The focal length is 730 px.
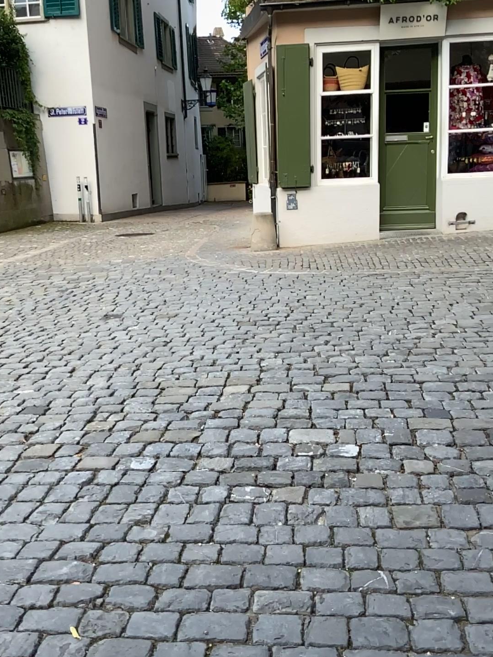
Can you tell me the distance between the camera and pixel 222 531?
2570 millimetres

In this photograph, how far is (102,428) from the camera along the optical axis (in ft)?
11.7

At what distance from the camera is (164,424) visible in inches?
141

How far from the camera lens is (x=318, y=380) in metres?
4.08

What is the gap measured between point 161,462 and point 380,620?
1336mm

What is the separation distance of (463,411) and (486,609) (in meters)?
1.52

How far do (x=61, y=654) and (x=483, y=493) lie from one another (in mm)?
1576

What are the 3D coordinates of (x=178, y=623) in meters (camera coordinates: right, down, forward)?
(-0.19, 0.83, 2.09)

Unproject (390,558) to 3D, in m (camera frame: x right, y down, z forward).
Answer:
(0.45, 0.72, 2.35)

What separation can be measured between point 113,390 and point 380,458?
1682 mm

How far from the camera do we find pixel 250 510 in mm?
2706

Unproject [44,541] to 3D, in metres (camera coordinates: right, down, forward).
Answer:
(-0.71, 0.74, 2.56)

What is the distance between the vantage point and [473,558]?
2.33 m

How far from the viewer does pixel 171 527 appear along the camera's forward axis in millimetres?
2612

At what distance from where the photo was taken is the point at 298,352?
459cm

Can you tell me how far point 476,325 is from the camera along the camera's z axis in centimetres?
498
